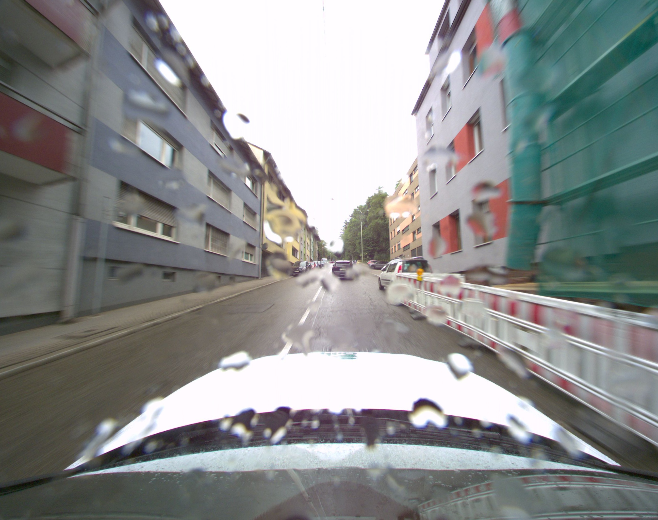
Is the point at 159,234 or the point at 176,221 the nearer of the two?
the point at 159,234

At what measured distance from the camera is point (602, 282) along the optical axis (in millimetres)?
4332

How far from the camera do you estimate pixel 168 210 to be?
999cm

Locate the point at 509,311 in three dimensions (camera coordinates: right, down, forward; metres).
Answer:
(2.50, 0.74, 3.49)

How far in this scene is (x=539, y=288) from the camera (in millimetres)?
5465

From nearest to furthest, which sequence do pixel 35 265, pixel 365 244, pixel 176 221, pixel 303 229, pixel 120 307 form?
pixel 35 265, pixel 120 307, pixel 176 221, pixel 303 229, pixel 365 244

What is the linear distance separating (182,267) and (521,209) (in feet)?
38.9

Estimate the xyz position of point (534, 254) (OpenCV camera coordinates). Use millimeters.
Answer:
(4580, -99, 5612)

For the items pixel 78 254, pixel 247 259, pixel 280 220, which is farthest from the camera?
pixel 280 220

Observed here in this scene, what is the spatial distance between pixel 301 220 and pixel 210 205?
3333 centimetres

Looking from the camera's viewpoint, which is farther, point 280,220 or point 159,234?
point 280,220

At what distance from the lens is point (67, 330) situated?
529cm

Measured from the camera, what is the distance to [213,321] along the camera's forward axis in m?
6.56

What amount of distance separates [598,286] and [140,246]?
11784 millimetres

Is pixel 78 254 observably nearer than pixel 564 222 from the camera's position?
No

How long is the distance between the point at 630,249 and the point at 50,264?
1192 cm

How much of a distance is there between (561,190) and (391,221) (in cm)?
4312

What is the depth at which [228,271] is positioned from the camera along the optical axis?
15.1 metres

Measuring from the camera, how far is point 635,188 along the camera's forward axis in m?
4.50

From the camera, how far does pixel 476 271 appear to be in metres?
9.56

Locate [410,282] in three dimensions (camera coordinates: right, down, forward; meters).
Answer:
(2.28, 0.71, 7.35)

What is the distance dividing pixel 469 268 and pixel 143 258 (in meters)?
12.0

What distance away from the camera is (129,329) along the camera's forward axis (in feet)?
18.3
